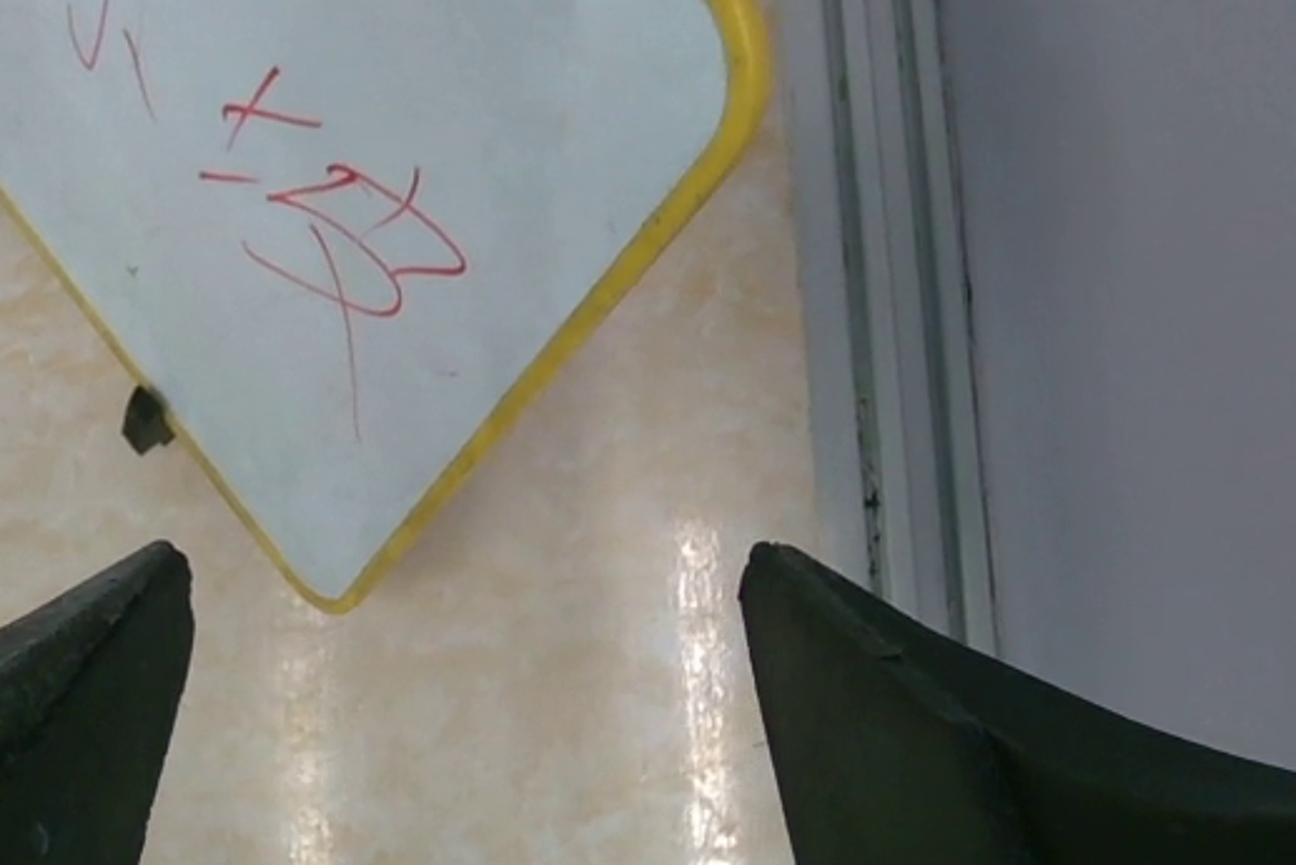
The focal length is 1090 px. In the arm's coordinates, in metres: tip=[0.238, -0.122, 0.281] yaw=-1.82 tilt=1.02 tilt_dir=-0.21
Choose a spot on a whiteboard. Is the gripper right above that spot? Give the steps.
Whiteboard: pixel (327, 48)
Going straight down, the gripper lands at: (531, 572)
Offset right in the picture ≈ -0.043 m
Offset up in the picture ≈ 0.123 m
Picture right, in the arm's axes = (cos(yaw), sin(yaw)) = (cos(-1.82), sin(-1.82)) = (-0.247, -0.969)
Picture up, in the arm's axes = (-sin(yaw), cos(yaw)) = (0.969, -0.247)
Move = offset right * picture right + offset up * picture up = -0.043 * (-0.247, -0.969) + 0.123 * (0.969, -0.247) = (0.130, 0.011) m
Goal = tip + move = (0.238, -0.122) + (0.130, 0.011) = (0.368, -0.111) m
Distance to move = sqrt(0.130^2 + 0.011^2) = 0.130 m
Lined up (within 0.02 m)? 0.130 >= 0.02, so no
